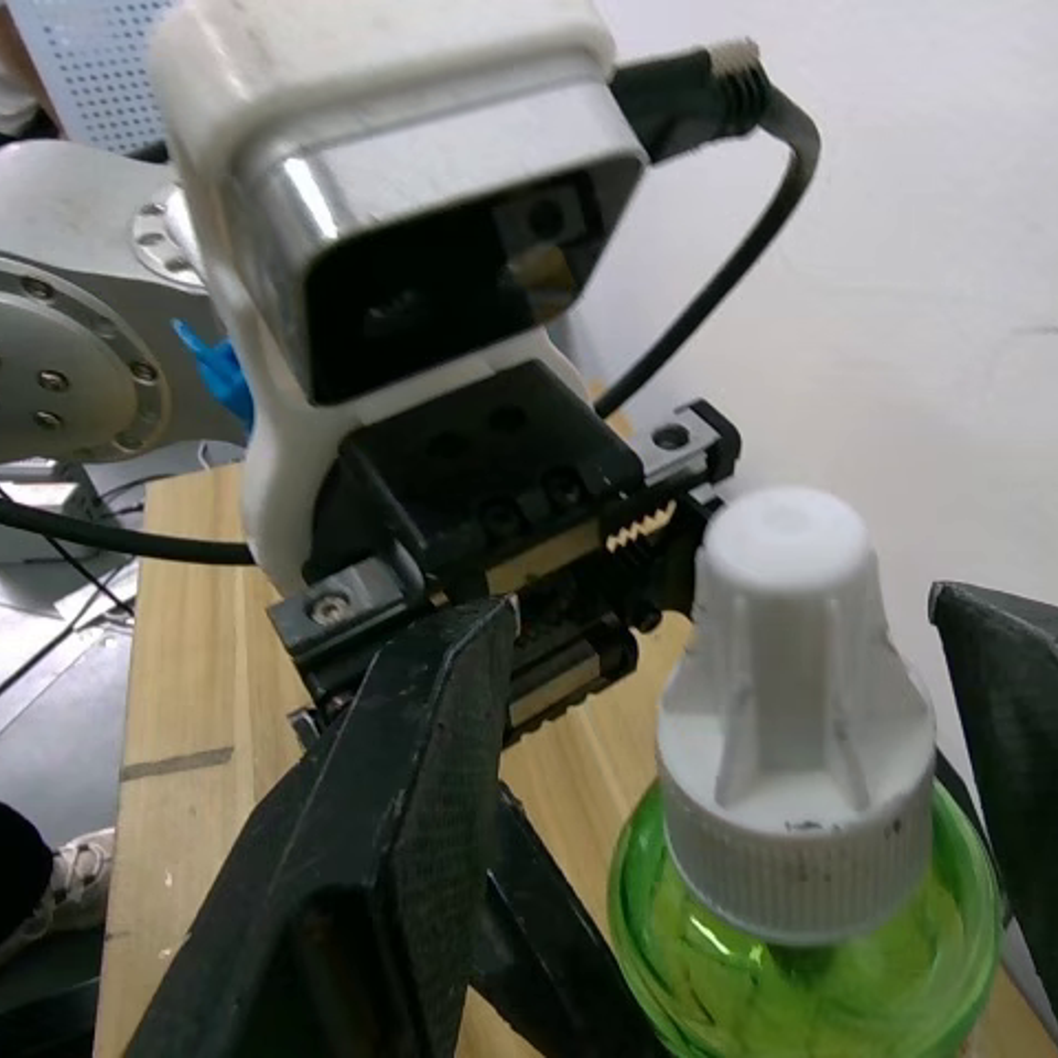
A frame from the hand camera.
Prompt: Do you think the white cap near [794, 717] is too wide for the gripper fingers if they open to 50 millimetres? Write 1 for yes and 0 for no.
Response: 0

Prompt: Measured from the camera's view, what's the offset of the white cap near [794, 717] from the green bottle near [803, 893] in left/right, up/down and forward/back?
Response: 1 millimetre left, then 18 millimetres up, then 1 millimetre back.

